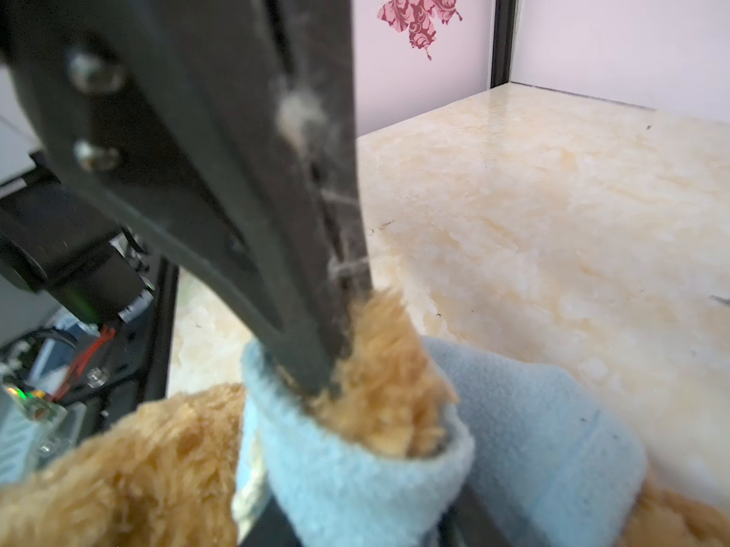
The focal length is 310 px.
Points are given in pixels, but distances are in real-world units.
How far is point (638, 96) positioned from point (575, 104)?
0.092 m

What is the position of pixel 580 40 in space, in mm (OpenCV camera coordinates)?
(392, -397, 532)

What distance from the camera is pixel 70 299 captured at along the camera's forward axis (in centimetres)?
28.7

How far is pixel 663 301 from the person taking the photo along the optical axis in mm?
231

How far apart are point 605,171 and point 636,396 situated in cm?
28.0

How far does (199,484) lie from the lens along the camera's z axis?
0.319 feet

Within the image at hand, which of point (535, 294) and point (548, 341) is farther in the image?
point (535, 294)

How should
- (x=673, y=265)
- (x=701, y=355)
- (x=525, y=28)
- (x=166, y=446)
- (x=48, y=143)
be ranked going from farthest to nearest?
(x=525, y=28) > (x=673, y=265) > (x=701, y=355) > (x=166, y=446) > (x=48, y=143)

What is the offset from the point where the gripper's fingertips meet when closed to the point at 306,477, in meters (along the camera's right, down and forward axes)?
(-0.011, -0.013, -0.041)

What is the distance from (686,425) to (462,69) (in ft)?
2.338

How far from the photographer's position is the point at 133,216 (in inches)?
2.57

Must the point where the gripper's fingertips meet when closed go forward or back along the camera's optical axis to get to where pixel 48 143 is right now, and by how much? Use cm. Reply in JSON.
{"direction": "back", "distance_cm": 3.7}

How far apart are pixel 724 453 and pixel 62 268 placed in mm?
469

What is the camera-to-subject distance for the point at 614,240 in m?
0.283

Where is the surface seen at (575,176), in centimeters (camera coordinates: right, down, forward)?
(25.8, -11.2, 36.6)

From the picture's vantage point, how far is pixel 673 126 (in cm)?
40.1

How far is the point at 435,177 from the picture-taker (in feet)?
1.401

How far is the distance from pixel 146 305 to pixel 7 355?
0.131 meters

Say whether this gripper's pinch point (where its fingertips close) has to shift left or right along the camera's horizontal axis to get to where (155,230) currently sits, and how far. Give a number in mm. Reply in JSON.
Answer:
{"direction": "left", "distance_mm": 45}

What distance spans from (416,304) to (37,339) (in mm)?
400

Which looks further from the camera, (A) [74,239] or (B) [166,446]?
(A) [74,239]

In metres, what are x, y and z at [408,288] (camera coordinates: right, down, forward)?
(0.041, 0.012, 0.292)

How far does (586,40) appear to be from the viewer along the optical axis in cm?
52.4

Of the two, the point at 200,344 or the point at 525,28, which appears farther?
the point at 525,28

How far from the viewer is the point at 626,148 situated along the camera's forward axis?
385 mm

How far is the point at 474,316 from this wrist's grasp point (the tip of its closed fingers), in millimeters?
182

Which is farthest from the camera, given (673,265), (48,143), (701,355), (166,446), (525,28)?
(525,28)
